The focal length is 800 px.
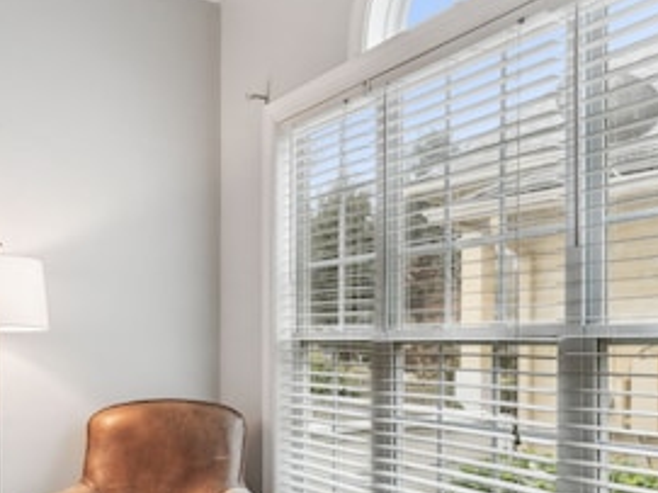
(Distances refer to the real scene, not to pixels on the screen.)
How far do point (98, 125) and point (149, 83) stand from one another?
1.05 ft

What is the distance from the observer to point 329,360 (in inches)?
119

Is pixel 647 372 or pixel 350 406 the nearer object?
pixel 647 372

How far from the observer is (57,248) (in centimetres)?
334

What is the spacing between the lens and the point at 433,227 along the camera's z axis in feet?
8.37

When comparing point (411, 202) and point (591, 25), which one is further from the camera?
point (411, 202)

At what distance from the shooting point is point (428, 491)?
2476 mm

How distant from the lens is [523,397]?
2.23 metres

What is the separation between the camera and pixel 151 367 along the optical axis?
11.5 ft

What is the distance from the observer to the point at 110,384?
3.40 meters

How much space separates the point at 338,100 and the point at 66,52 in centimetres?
128

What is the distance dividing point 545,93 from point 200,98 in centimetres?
201

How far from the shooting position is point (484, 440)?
2289 mm

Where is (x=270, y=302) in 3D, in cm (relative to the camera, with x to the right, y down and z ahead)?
(-25, 24, 329)

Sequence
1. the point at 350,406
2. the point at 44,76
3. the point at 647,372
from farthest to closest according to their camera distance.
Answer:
the point at 44,76 > the point at 350,406 > the point at 647,372

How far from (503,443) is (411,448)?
42 centimetres

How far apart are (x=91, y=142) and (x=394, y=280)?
158 cm

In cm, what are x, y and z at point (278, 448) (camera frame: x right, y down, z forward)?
(-21, 83, 319)

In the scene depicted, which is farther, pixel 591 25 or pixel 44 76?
pixel 44 76

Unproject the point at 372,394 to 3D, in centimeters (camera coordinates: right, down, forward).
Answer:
(15, 53, 277)

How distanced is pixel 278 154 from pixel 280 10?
597mm

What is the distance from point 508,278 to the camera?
226 cm

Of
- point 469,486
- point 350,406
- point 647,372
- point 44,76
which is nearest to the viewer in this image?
point 647,372
